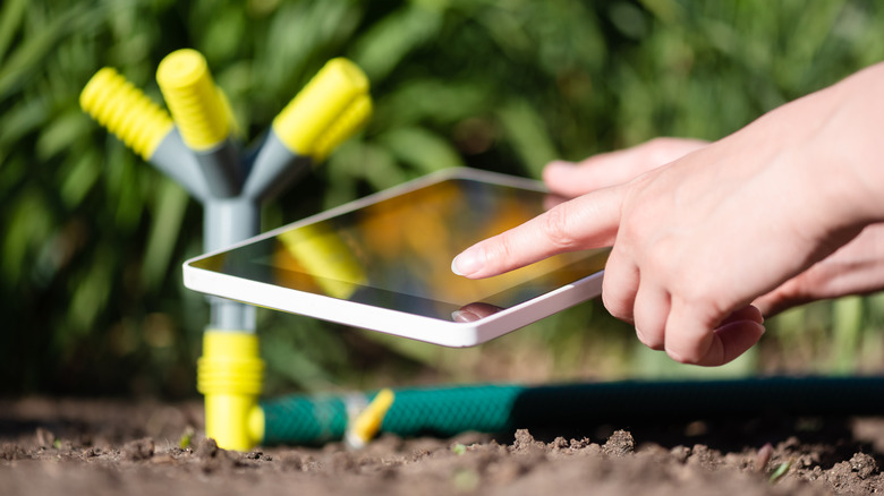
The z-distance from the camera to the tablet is 58.6cm.
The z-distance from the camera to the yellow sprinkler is 60.2cm.
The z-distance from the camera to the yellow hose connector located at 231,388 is 58.4cm.
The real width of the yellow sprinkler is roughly 13.3cm.
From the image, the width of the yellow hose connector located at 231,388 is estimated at 3.1cm.
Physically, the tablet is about 19.8cm in length.
